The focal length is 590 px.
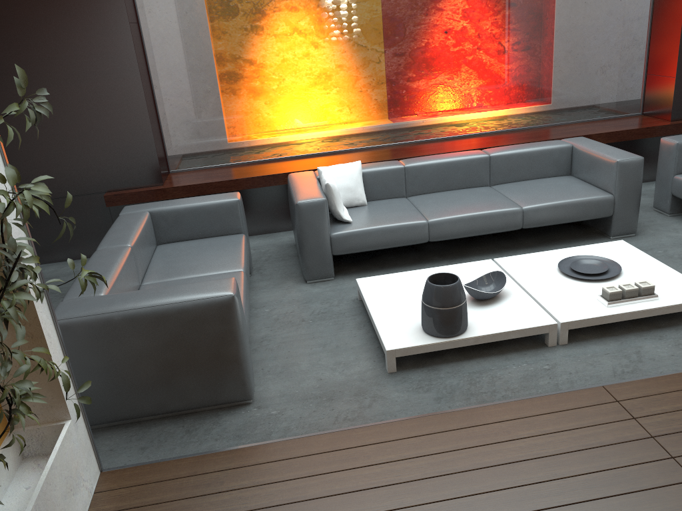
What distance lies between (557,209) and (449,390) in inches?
84.3

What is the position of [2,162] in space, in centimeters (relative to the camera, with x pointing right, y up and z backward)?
(-126, 35, -221)

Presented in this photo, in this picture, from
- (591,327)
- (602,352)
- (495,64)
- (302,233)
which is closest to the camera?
(602,352)

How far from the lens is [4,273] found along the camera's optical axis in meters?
1.91

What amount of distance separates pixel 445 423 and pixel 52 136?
13.6 feet

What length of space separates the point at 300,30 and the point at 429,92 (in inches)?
55.4

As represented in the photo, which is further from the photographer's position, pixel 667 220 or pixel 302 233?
pixel 667 220

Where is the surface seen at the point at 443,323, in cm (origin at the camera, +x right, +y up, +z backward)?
(57, -38, -328)

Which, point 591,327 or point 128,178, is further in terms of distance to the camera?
point 128,178

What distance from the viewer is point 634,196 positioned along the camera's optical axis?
4.66m

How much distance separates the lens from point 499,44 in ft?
19.1

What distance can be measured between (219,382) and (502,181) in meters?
3.23

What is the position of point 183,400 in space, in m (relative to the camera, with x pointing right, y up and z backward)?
(-0.82, -0.76, -3.08)

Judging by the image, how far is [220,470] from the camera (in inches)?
106

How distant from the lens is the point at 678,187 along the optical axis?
4.93m

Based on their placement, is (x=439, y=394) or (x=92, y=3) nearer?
(x=439, y=394)

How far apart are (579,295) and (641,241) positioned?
1.44 metres

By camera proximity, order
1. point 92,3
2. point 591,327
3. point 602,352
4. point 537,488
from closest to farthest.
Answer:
point 537,488 < point 602,352 < point 591,327 < point 92,3

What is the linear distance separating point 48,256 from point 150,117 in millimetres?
1618

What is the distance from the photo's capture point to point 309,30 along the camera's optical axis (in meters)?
5.53

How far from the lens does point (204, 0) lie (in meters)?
5.31

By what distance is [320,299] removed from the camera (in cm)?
427

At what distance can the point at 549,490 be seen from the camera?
241cm
